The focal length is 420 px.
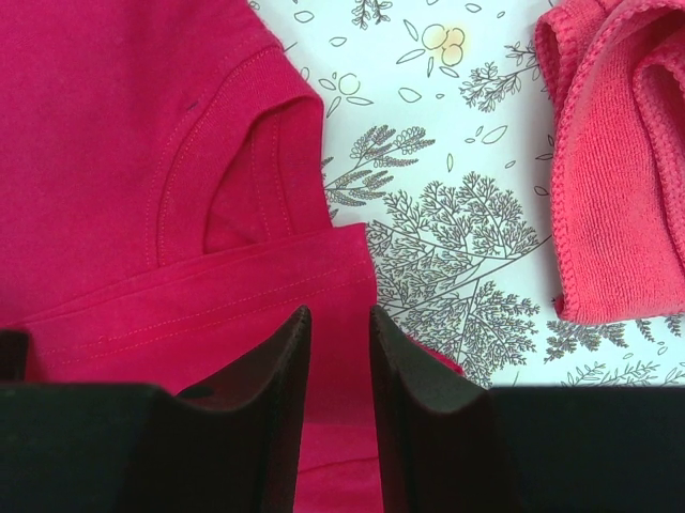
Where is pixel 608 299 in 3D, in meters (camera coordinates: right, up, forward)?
(0.111, -0.016, 0.174)

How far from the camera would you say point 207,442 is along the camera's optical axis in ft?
0.158

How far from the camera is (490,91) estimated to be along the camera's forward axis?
0.166 meters

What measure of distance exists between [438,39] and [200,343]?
0.159 meters

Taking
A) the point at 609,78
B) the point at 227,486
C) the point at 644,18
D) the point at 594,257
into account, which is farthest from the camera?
the point at 594,257

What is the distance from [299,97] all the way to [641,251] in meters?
0.147

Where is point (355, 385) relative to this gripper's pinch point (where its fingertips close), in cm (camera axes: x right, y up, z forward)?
(0.7, -3.6, 3.8)

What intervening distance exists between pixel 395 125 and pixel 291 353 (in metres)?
0.109

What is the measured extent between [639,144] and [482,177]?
0.183ft

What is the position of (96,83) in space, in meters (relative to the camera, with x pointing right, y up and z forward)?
(-0.093, 0.067, 0.156)

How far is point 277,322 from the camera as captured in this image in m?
0.182

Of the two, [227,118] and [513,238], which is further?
[513,238]

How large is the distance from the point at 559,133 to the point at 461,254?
63 mm

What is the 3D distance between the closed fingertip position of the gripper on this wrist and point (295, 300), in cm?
3.7

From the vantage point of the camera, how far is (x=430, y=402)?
2.66 inches

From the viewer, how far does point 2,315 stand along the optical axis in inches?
7.23

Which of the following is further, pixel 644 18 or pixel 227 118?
pixel 227 118

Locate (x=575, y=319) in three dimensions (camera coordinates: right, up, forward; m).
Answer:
(0.100, -0.025, 0.179)

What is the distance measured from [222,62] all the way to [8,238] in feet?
0.381

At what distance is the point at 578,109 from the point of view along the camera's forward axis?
0.144m

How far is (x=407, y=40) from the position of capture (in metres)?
0.159

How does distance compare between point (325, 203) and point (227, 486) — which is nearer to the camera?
point (227, 486)

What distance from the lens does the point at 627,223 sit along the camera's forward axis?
0.530 ft

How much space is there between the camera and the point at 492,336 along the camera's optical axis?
7.80 inches

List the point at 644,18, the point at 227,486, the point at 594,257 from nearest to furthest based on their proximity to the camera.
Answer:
the point at 227,486 → the point at 644,18 → the point at 594,257

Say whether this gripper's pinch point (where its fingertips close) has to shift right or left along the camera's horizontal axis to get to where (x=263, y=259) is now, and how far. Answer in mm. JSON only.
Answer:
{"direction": "left", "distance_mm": 32}

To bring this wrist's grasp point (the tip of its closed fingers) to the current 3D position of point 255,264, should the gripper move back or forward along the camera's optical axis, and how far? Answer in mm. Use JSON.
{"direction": "forward", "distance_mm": 28}
